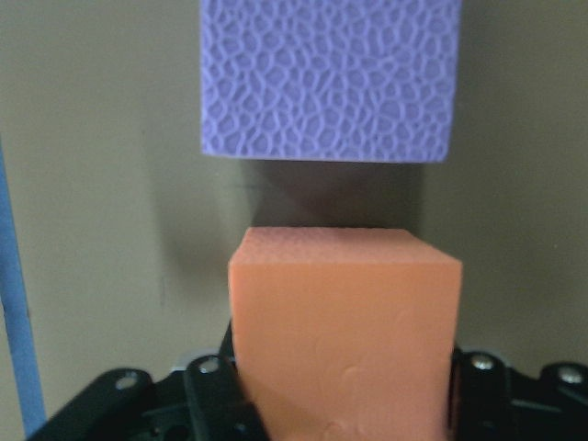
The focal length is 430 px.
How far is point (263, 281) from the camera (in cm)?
10.3
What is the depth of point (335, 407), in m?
0.109
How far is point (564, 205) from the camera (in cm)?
17.1
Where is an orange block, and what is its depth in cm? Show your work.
Position in the image: (345, 311)
Endpoints: (233, 334), (454, 334)
Span in pixels = 454 - 233 = 221 px
True span ≈ 5.5 cm
Distance from the camera = focal length · true span / span in pixels = 430 · 5.5 / 221 = 10.7 cm
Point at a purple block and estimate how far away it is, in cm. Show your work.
Position in the image: (327, 80)
Endpoints: (201, 81), (455, 81)
Span in pixels = 455 - 201 = 254 px
True span ≈ 5.9 cm
Distance from the camera = focal length · true span / span in pixels = 430 · 5.9 / 254 = 10.0 cm
